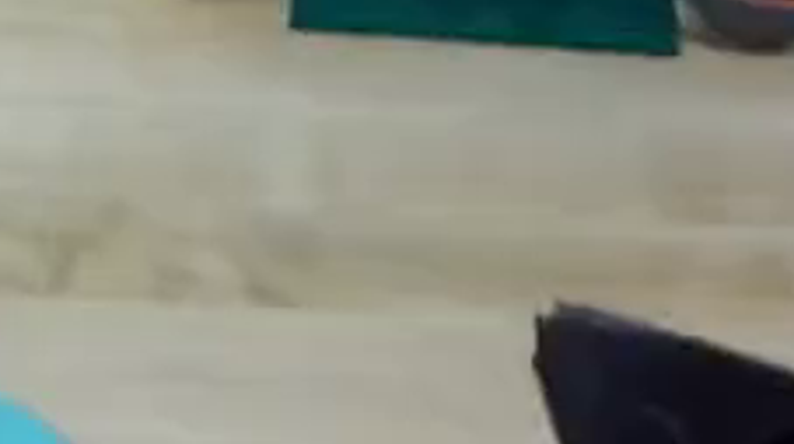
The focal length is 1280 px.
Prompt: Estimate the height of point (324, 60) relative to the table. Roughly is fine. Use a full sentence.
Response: Point (324, 60) is 0 mm above the table.

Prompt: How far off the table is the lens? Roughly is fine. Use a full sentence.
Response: The camera is 364 mm above the table.

